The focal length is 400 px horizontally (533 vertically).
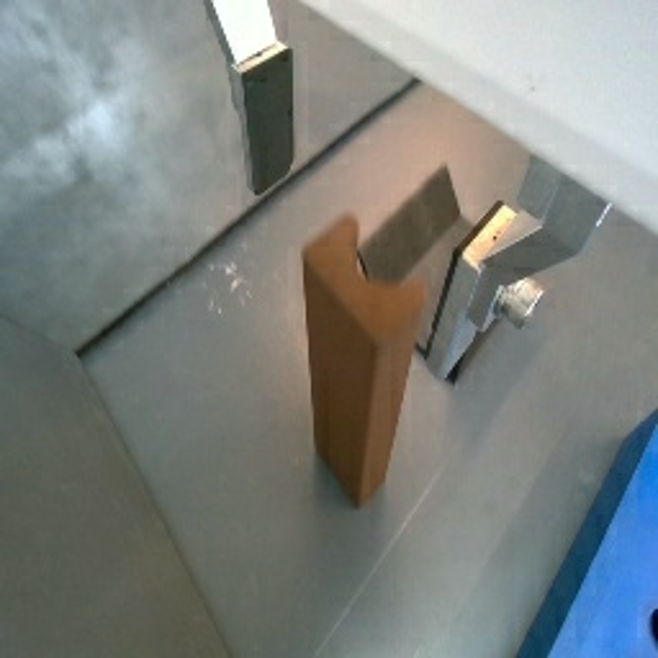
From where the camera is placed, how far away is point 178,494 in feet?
0.916

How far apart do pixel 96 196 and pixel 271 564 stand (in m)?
0.259

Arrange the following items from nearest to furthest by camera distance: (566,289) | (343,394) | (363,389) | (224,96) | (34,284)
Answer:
1. (363,389)
2. (343,394)
3. (34,284)
4. (566,289)
5. (224,96)

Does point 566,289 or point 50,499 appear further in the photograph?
point 566,289

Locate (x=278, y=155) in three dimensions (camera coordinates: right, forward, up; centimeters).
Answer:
(-1.5, 14.0, 4.6)

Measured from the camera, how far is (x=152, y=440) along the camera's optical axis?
298 mm

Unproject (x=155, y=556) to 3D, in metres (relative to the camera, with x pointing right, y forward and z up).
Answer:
(-0.101, 0.243, -0.103)

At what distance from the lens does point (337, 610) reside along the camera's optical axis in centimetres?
24.6

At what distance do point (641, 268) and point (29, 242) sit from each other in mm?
519

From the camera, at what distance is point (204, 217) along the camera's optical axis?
370 millimetres

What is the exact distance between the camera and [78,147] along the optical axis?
32.4 centimetres

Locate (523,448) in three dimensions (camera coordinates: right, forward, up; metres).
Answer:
(0.146, 0.289, -0.063)

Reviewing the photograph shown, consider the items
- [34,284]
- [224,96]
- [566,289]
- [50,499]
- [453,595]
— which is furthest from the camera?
[224,96]

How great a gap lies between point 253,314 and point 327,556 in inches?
6.35

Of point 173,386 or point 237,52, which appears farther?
point 173,386

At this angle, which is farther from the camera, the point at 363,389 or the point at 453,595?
the point at 453,595

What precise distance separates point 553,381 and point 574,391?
0.015 metres

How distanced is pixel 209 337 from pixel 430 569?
213mm

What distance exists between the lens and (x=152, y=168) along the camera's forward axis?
350 mm

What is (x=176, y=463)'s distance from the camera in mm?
289

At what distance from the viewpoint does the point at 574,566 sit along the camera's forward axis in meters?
0.230

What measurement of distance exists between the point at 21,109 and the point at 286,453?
284 millimetres

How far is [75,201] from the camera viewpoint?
0.323 meters
